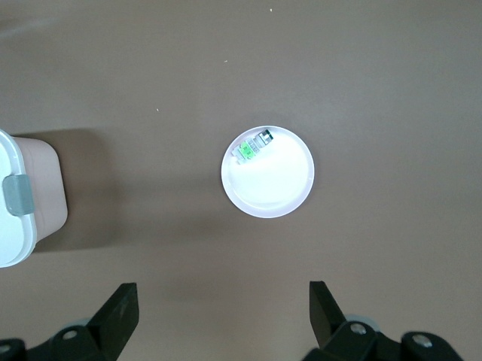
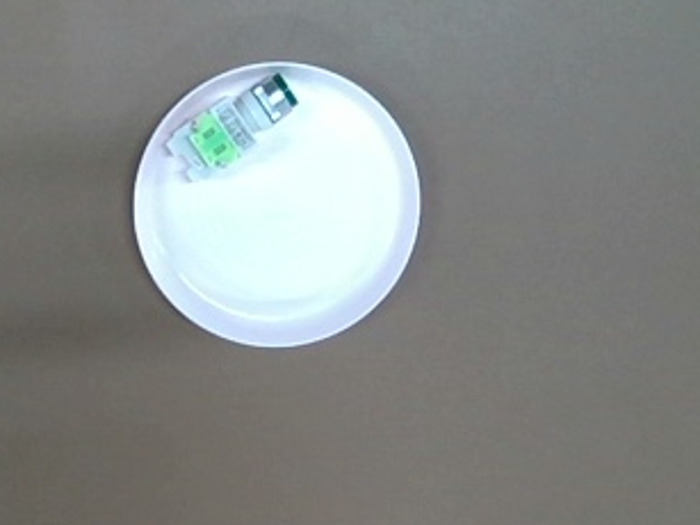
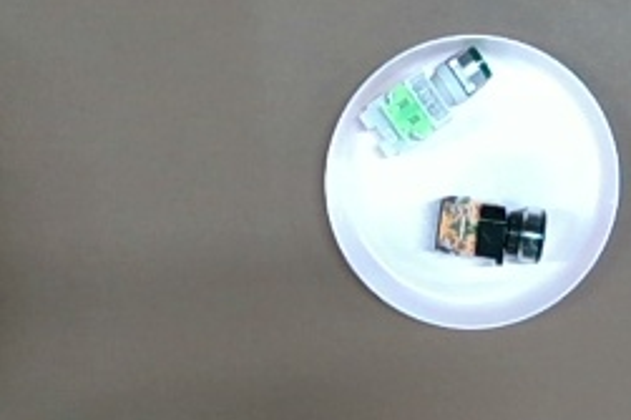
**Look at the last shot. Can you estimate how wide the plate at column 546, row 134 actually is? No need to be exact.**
19 cm

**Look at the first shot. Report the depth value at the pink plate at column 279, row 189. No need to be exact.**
60 cm

